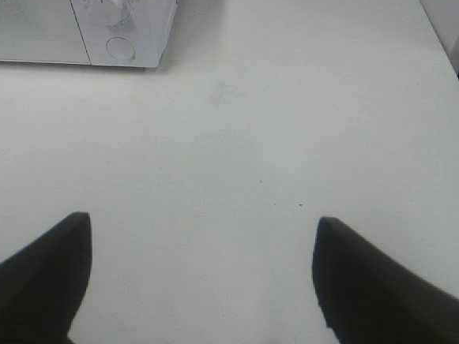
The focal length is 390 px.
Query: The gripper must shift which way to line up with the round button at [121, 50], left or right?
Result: left
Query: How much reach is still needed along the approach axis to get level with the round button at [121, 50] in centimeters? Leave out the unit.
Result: 41.9
